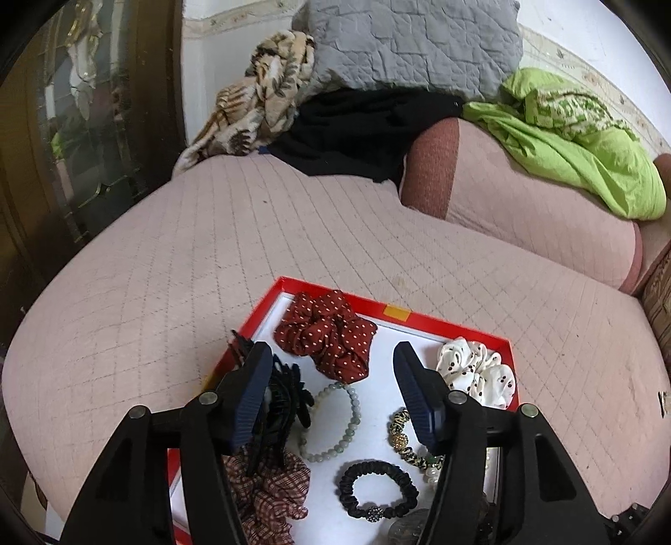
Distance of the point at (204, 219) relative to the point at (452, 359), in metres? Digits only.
0.416
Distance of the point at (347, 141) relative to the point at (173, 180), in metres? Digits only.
0.429
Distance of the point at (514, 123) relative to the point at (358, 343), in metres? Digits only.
0.550
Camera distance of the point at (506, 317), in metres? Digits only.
0.296
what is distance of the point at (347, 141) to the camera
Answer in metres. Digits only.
0.510
